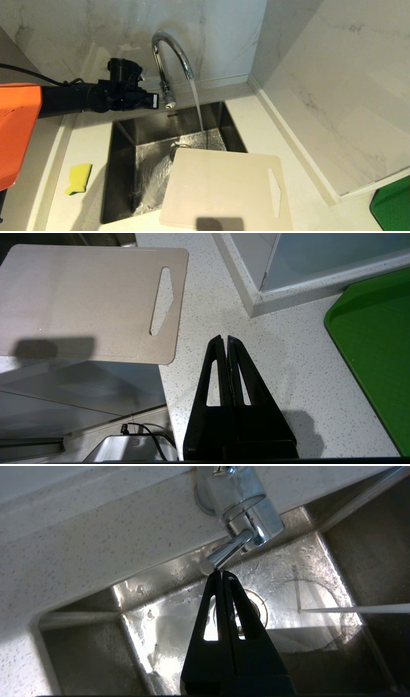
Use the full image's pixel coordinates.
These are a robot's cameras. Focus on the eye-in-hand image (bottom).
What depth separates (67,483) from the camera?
0.222m

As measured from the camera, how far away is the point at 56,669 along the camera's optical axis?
9.44 inches

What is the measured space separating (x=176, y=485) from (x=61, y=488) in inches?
4.86

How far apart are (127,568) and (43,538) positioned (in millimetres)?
99

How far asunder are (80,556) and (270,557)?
0.359m

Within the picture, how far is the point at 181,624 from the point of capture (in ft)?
1.423

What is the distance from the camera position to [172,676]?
42.5 centimetres

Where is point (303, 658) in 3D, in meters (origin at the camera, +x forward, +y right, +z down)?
(0.434, 0.208, 0.155)

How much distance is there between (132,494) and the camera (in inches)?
8.91

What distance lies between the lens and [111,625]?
398 mm

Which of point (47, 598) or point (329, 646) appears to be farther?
point (329, 646)

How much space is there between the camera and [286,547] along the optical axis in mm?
453

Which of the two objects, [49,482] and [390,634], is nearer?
[49,482]

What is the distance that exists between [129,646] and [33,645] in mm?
209

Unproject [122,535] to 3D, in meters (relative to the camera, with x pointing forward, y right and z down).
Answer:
(0.222, -0.087, -0.053)

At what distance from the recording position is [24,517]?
0.224m

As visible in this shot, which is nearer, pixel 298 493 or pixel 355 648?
pixel 298 493
